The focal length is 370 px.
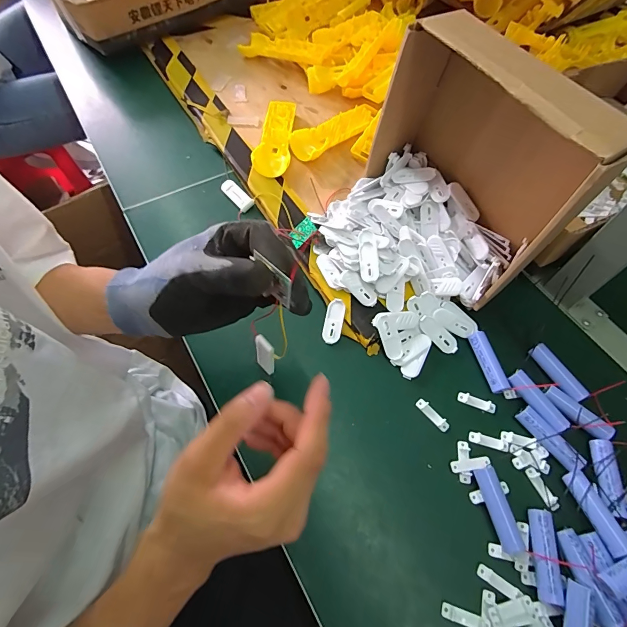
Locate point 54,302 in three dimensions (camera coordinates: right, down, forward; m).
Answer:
(-0.220, -0.009, 0.310)

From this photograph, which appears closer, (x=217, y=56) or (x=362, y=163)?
(x=362, y=163)

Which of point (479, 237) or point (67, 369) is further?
point (479, 237)

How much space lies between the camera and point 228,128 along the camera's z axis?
568 millimetres

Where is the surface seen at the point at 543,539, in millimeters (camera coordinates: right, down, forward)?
(188, 185, 300)

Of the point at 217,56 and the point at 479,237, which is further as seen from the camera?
the point at 217,56

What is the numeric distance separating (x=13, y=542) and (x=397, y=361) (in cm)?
33.4

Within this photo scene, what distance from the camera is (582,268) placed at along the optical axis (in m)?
0.390

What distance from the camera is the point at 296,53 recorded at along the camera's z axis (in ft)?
2.031

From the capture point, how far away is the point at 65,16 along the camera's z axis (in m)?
0.676

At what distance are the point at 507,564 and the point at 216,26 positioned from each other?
3.054ft

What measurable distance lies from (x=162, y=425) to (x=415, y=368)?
0.984ft

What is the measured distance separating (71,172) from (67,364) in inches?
42.18

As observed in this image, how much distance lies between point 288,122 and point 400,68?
247mm

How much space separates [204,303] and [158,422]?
0.246m

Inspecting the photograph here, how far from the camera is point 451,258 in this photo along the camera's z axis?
402 mm

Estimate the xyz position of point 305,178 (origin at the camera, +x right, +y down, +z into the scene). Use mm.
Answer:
(-11, -184, 498)

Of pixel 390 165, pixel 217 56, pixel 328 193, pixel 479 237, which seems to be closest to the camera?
pixel 479 237

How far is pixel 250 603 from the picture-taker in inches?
13.94

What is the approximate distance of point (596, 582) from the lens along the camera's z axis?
27.7 centimetres

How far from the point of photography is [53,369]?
11.09 inches

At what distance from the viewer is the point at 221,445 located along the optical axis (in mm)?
217

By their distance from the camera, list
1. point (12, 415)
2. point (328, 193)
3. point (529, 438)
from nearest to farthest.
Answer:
point (12, 415), point (529, 438), point (328, 193)
